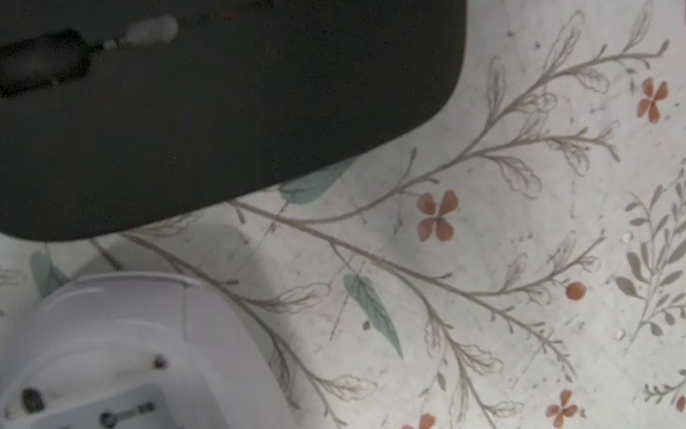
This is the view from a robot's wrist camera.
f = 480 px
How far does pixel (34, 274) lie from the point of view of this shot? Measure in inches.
4 in
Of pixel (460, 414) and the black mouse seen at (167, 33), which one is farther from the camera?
pixel (460, 414)
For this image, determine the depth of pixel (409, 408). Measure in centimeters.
14 cm
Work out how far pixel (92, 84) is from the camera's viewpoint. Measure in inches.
3 in
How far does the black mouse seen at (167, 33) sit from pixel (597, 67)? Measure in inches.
5 in
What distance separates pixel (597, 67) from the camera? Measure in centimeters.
15 cm
